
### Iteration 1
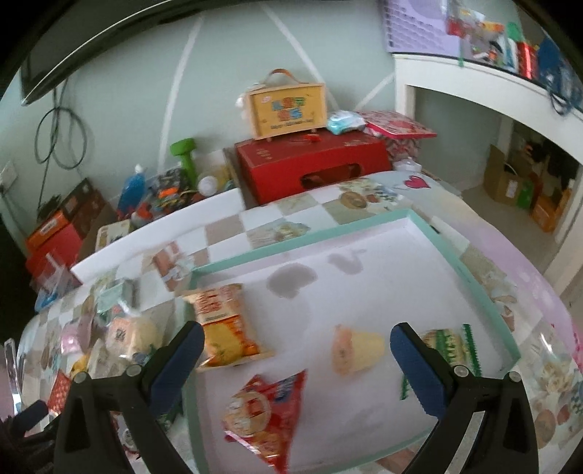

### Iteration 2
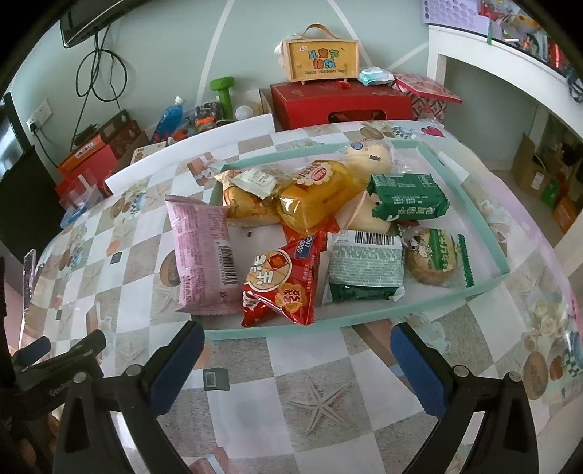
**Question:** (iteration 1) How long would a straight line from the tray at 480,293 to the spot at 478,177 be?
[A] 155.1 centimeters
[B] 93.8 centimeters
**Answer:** [A]

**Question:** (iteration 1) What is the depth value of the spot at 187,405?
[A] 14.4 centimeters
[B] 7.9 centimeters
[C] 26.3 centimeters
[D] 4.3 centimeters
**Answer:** [A]

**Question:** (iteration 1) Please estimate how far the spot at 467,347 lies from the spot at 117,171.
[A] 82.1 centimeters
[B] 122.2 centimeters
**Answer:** [A]

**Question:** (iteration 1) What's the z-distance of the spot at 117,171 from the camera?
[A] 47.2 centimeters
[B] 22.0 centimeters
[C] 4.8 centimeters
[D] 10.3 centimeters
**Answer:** [A]

